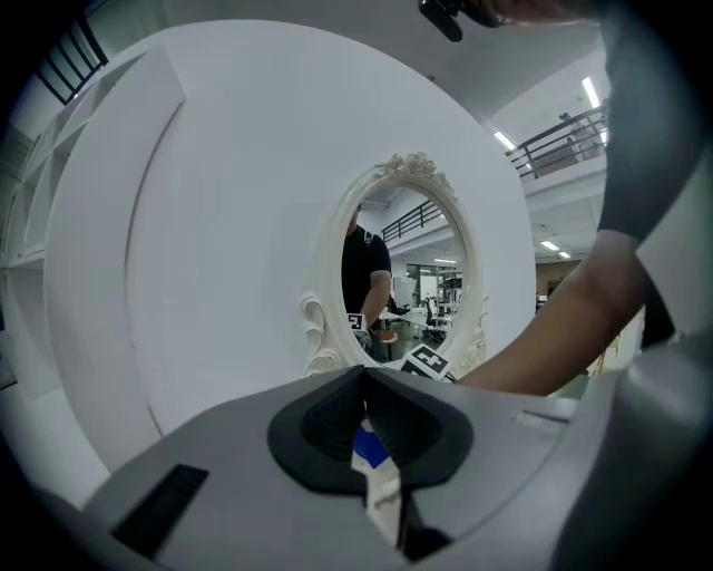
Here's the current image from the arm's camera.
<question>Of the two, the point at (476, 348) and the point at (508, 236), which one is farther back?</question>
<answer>The farther one is the point at (508, 236).</answer>
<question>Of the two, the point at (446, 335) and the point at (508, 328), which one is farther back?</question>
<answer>The farther one is the point at (508, 328).</answer>
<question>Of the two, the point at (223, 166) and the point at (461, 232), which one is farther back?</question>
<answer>The farther one is the point at (461, 232).</answer>
